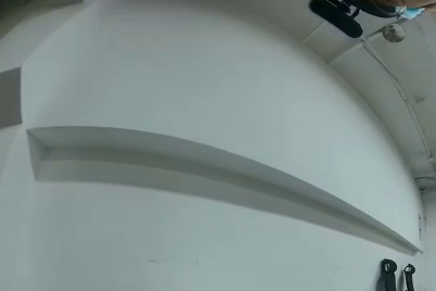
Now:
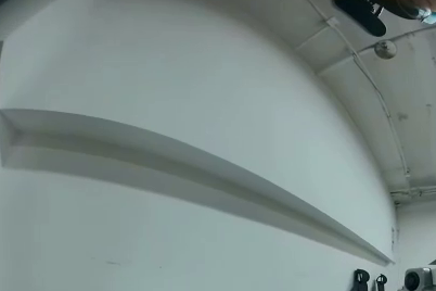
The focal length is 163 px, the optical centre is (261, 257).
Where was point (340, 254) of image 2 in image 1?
[367, 245]
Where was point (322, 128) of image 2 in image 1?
[340, 118]
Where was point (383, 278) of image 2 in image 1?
[411, 268]
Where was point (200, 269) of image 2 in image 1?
[233, 263]
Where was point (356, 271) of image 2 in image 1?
[383, 262]
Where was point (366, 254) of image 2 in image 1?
[393, 244]
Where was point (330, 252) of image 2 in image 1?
[356, 242]
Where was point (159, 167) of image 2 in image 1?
[190, 171]
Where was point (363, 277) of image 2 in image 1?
[391, 267]
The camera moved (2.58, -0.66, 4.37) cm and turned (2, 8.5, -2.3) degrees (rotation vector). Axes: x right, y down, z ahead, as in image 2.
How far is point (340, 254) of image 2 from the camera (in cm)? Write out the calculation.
Match in image 1: (367, 245)
Lens distortion: too large to triangulate
Depth by eye ≈ 164.3 cm
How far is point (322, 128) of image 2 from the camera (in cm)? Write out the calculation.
Match in image 1: (340, 118)
Lens distortion: too large to triangulate
Depth by eye ≈ 118.8 cm
